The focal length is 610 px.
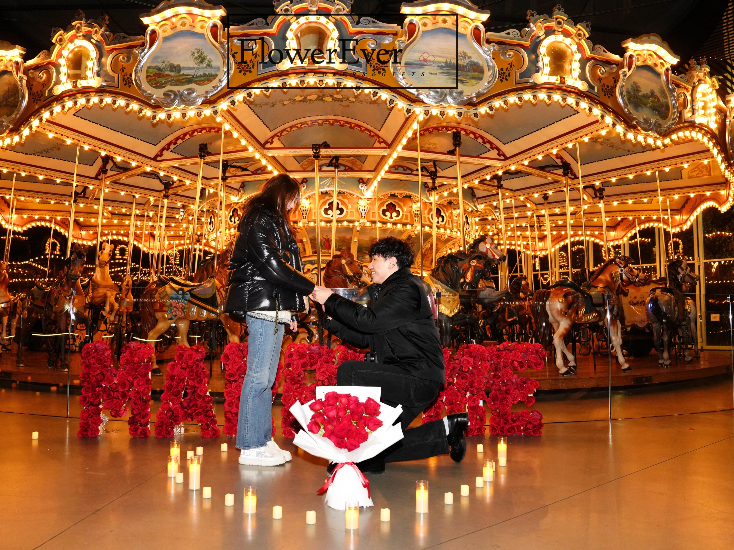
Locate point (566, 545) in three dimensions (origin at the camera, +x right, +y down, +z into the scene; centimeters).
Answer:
(79, 108, 248)

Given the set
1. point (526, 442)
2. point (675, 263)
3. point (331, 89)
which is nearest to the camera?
point (526, 442)

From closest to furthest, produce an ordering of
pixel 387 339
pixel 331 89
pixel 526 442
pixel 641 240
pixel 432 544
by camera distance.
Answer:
pixel 432 544 < pixel 387 339 < pixel 526 442 < pixel 331 89 < pixel 641 240

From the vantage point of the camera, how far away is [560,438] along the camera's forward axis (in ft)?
15.6

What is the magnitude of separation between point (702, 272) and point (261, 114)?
590 inches

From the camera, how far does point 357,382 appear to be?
333 centimetres

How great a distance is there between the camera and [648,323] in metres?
9.97

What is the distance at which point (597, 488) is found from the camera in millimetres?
3336

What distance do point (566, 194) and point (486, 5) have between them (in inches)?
351

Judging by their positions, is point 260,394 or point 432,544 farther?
point 260,394

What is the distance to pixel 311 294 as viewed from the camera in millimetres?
3454

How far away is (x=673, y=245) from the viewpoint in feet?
62.3

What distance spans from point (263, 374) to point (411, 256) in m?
1.13

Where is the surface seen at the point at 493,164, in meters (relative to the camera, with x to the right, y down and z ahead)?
(2.02, -1.76, 9.87)

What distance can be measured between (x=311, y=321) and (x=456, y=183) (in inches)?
192

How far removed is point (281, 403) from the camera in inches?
238

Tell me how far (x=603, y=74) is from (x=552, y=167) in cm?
445

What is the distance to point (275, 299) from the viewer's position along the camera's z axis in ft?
11.9

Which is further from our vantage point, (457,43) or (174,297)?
(174,297)

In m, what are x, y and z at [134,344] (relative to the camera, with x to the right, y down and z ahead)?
(-1.78, 0.53, 4.64)

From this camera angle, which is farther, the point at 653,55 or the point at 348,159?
the point at 348,159

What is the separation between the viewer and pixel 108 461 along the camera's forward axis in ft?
12.3

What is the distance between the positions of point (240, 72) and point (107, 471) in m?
4.35
